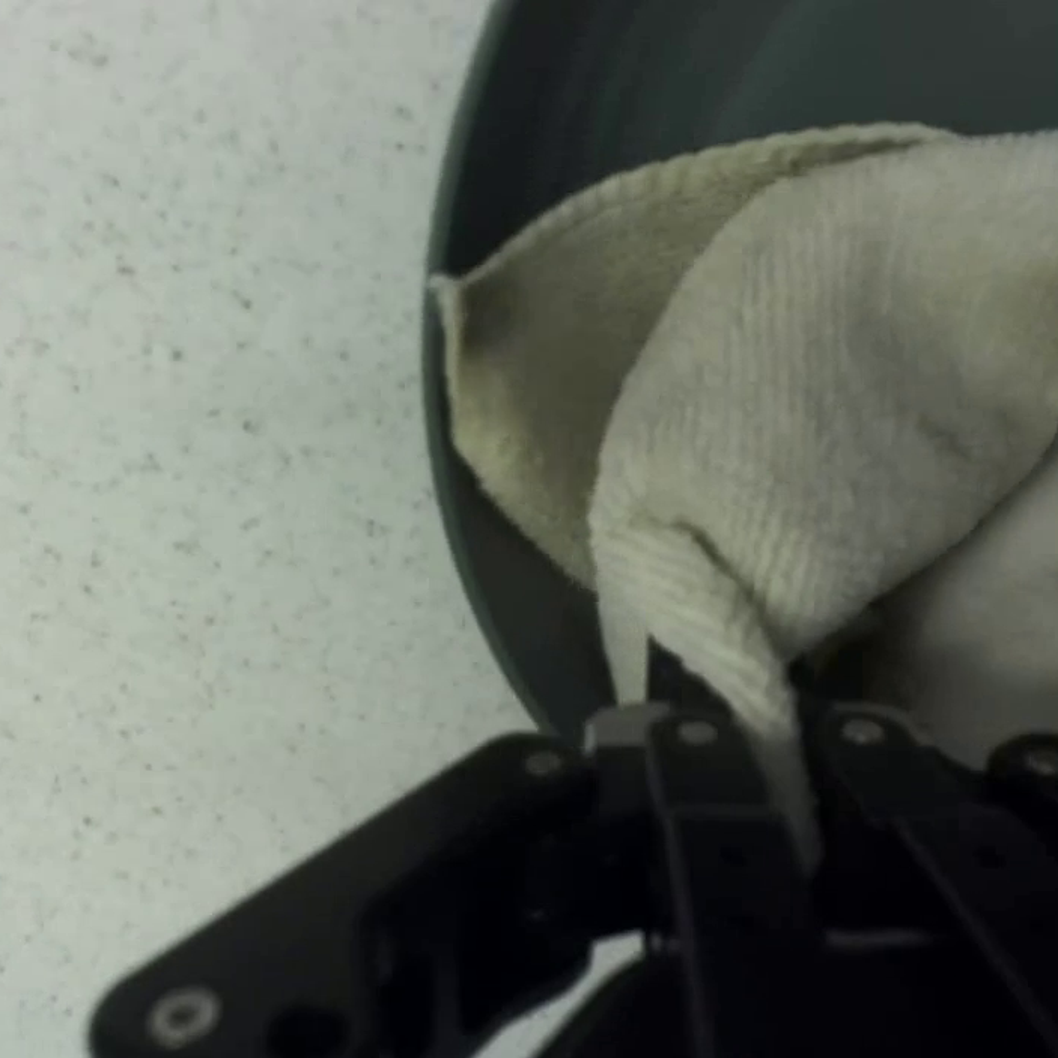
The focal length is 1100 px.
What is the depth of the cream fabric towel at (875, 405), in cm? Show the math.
Real size: about 6.0 cm
Endpoints: (686, 275), (1004, 493)
Apparent size = sqrt((1004 - 686)^2 + (493 - 275)^2) = 386 px
Distance from the camera = focal length * real size / apparent size = 1100 * 6.0 / 386 = 17.1 cm
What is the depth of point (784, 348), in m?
0.155
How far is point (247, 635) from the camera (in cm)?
23.4
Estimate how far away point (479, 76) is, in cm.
15.9
